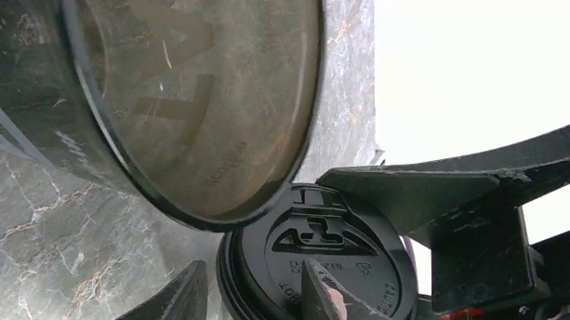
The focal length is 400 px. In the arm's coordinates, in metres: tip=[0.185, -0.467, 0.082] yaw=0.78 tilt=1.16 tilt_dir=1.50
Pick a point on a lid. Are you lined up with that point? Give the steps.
Lid: pixel (324, 227)
Where the gripper would land if lowered straight down: (249, 269)
Offset right in the image ≈ 0.044 m
Offset up in the image ≈ 0.007 m
Image right, in the arm's axes = (cos(yaw), sin(yaw)) = (cos(0.78), sin(0.78)) = (0.711, 0.703)
Image up, in the arm's axes = (-sin(yaw), cos(yaw)) = (-0.703, 0.711)
Move = offset right × image right + offset up × image up = 0.044 × (0.711, 0.703) + 0.007 × (-0.703, 0.711) = (0.026, 0.036) m
Goal = tip + move = (0.185, -0.467) + (0.026, 0.036) = (0.211, -0.431) m
Distance to move = √(0.026² + 0.036²) = 0.044 m
Lined up (within 0.02 m)? 0.044 ≥ 0.02, so no
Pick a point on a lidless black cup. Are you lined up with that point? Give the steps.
Lidless black cup: pixel (187, 62)
Where the gripper would land if lowered straight down: (249, 269)
Offset right in the image ≈ -0.006 m
Offset up in the image ≈ 0.074 m
Image right, in the arm's axes = (cos(yaw), sin(yaw)) = (cos(0.78), sin(0.78)) = (0.711, 0.703)
Image up, in the arm's axes = (-sin(yaw), cos(yaw)) = (-0.703, 0.711)
Move = offset right × image right + offset up × image up = -0.006 × (0.711, 0.703) + 0.074 × (-0.703, 0.711) = (-0.056, 0.048) m
Goal = tip + move = (0.185, -0.467) + (-0.056, 0.048) = (0.129, -0.419) m
Distance to move = √((-0.056)² + 0.048²) = 0.074 m
Lined up (within 0.02 m)? 0.074 ≥ 0.02, so no
